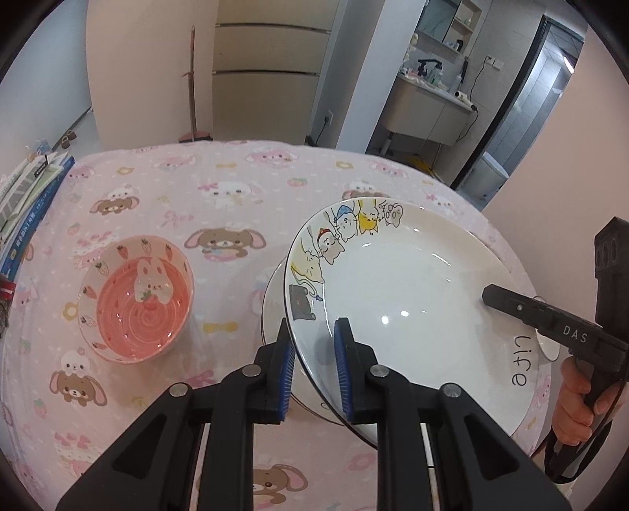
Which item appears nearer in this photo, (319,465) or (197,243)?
(319,465)

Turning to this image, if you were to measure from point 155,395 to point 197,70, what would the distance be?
4.655 feet

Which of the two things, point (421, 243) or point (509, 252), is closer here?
point (421, 243)

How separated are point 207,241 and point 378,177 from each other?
0.32m

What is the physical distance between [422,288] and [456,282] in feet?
0.13

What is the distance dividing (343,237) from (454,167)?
7.287ft

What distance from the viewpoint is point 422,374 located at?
0.447 feet

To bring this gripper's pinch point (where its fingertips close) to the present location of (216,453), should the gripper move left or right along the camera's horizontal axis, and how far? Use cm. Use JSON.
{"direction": "left", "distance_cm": 2.3}

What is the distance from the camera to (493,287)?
160 millimetres

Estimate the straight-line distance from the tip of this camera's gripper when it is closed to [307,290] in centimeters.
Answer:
2.0

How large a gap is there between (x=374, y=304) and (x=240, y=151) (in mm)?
361

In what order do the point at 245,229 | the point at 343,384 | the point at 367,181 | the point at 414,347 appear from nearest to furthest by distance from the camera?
1. the point at 343,384
2. the point at 414,347
3. the point at 245,229
4. the point at 367,181

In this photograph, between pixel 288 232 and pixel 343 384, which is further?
pixel 288 232

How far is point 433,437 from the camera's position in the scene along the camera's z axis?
56mm

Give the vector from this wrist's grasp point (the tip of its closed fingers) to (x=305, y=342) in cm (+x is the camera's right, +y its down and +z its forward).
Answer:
(-0.3, 0.2, -2.1)

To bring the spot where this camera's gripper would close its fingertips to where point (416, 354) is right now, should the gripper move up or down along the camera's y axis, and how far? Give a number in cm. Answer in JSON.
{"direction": "down", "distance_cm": 2.8}

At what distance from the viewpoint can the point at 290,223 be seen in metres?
0.31

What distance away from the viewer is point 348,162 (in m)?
0.43

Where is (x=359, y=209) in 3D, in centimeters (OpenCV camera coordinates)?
(3.6, -4.1, 18.3)

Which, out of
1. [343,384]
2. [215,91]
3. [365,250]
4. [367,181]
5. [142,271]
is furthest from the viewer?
[215,91]

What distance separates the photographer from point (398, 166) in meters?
0.47

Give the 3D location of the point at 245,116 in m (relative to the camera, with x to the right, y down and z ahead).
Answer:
(-0.333, -0.717, 0.998)

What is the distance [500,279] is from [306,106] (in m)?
1.21

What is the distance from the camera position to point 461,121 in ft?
4.51

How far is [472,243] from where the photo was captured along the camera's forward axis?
0.612 ft

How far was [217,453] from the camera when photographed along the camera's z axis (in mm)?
42

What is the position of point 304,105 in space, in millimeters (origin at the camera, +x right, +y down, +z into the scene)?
(-45, -794, 1033)
